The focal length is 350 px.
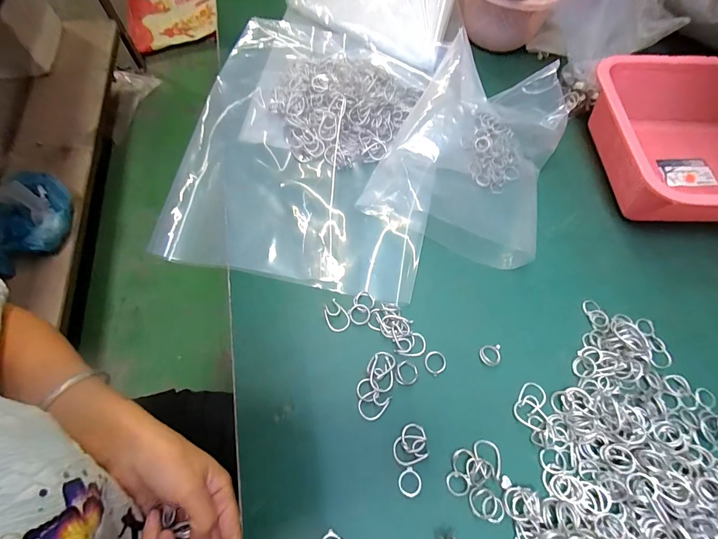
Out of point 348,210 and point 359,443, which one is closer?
point 359,443

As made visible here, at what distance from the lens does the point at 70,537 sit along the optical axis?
0.631 ft

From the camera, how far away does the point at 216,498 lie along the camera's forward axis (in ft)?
0.936

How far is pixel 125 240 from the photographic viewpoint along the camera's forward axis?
1230 mm

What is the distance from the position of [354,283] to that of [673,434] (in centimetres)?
32.2

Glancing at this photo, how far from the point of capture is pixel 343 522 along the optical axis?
28.4 cm

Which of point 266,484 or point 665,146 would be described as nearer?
point 266,484

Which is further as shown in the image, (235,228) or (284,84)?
(284,84)

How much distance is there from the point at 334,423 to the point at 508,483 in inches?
6.10

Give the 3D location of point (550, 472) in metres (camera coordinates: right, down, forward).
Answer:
(0.164, 0.174, 0.303)

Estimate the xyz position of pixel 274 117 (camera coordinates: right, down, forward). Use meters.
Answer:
(-0.111, -0.200, 0.464)

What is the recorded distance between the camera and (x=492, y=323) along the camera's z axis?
0.364 metres

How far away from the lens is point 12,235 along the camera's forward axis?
890 mm

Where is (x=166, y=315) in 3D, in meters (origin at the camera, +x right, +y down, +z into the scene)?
(-0.627, 0.150, 1.149)

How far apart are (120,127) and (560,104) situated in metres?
1.749

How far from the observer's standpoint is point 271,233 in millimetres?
397

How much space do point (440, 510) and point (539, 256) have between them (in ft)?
0.905

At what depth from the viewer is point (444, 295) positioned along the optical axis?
372 millimetres

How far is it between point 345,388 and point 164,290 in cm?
106.8

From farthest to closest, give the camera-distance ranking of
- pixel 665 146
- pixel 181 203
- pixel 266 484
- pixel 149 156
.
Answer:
pixel 149 156 > pixel 665 146 > pixel 181 203 > pixel 266 484

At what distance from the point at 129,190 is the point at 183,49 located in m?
0.792

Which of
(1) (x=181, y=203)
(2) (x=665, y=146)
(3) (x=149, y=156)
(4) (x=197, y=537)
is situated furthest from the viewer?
(3) (x=149, y=156)

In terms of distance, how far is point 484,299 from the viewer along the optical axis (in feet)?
1.231
